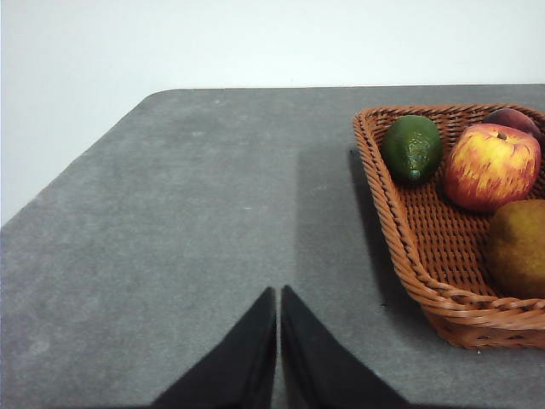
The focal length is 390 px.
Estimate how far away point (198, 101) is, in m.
0.667
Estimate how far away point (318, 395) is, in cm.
6.9
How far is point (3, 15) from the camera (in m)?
0.650
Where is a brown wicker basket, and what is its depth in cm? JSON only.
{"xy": [436, 239], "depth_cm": 31.1}
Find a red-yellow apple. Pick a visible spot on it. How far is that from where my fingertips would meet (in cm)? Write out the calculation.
Where the fingertips would meet: at (282, 298), depth ≈ 12.3 cm
Red-yellow apple: at (492, 164), depth ≈ 30.0 cm
Ahead = object depth - fingertip depth = 30.0 - 12.3 = 17.7 cm
Right of the fingertips ≈ 16.4 cm
Down from the fingertips ≈ -6.1 cm
Straight-line distance = sqrt(ahead^2 + right^2 + down^2) = sqrt(17.7^2 + 16.4^2 + (-6.1)^2) = 24.9 cm
